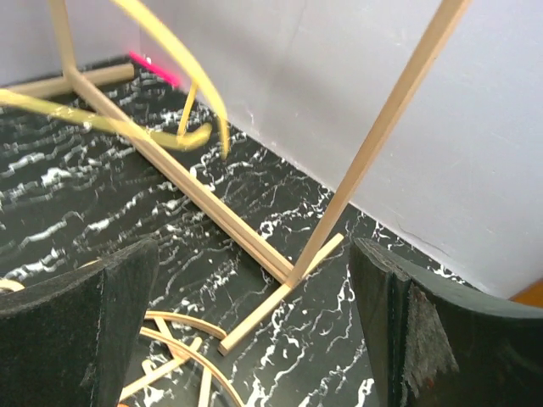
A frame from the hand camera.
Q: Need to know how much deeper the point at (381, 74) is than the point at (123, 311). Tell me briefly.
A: by 16.4 inches
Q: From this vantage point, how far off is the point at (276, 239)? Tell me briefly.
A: It's about 21.7 inches away.
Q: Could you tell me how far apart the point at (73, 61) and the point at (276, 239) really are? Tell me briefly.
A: Around 20.5 inches, point to point.
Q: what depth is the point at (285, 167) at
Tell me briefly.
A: That's 26.7 inches.
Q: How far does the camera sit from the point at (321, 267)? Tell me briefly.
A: 21.1 inches or so.
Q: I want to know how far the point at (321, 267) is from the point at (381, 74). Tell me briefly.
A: My estimate is 12.7 inches.
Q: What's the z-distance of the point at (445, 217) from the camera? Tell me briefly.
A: Its depth is about 22.6 inches.
